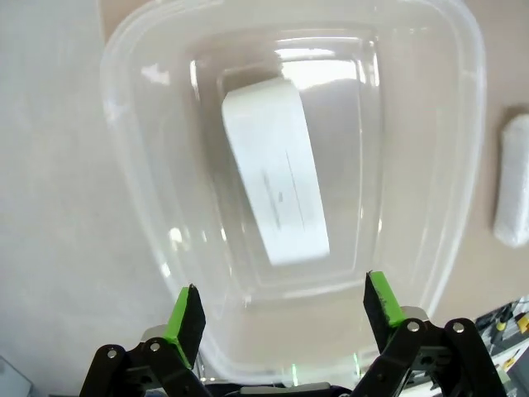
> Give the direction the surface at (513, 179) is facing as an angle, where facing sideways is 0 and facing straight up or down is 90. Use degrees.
5 degrees
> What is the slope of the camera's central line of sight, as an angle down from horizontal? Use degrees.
60 degrees
